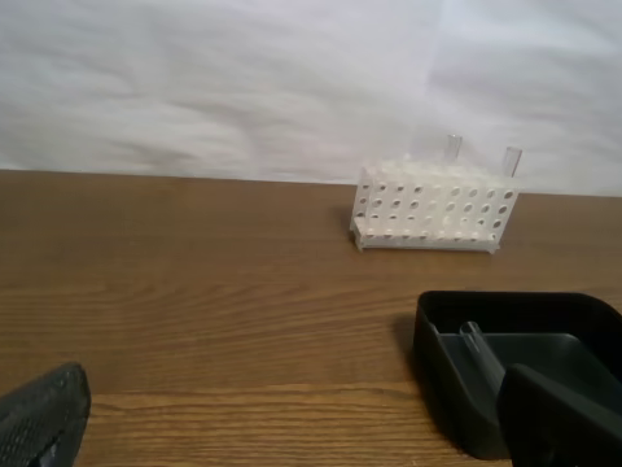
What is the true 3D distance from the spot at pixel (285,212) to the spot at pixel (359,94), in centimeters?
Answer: About 20 centimeters.
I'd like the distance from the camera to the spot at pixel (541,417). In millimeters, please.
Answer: About 82 millimeters.
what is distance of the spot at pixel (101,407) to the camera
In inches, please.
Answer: About 11 inches.
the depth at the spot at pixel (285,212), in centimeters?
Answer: About 56 centimeters.
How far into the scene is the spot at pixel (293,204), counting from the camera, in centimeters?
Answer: About 58 centimeters.
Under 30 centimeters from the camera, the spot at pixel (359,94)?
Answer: No.
